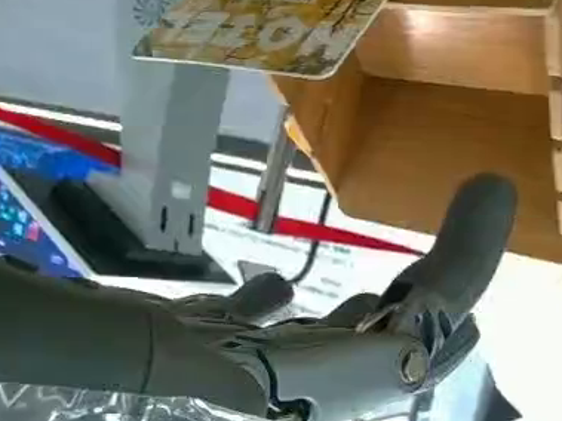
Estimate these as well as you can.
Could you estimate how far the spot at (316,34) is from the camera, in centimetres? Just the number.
12.6
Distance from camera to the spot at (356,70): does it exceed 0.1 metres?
yes
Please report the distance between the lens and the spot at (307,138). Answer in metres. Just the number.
0.249
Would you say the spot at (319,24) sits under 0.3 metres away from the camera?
yes
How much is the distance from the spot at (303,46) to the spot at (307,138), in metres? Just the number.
0.124
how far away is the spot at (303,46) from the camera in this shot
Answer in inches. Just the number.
4.9
